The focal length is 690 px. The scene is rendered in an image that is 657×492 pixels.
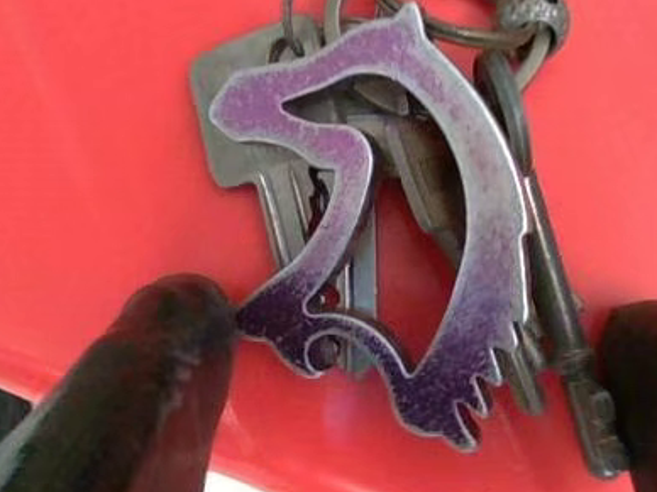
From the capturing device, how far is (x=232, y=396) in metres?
0.107

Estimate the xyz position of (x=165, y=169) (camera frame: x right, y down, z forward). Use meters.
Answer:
(-0.027, -0.013, 0.115)

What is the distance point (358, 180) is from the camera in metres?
0.094

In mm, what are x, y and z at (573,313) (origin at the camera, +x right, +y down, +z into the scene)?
(32, 9, 88)

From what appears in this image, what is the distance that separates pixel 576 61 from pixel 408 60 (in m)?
0.028

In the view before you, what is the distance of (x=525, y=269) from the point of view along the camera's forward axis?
0.086 meters

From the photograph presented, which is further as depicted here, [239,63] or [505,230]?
[239,63]

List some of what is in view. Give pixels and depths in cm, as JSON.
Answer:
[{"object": "purple horse-head fob", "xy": [383, 227], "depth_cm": 10.1}]

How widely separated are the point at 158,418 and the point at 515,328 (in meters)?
0.046

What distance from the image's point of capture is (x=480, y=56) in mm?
93

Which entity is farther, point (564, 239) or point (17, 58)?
point (17, 58)

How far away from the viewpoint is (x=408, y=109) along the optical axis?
9.3 centimetres

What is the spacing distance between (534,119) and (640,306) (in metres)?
0.032

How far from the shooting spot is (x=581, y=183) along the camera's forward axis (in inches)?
3.90

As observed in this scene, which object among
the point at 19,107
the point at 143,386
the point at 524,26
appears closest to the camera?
the point at 143,386

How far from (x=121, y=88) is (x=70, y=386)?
0.066 m

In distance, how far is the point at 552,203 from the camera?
0.099 m

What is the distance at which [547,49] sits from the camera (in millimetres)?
97
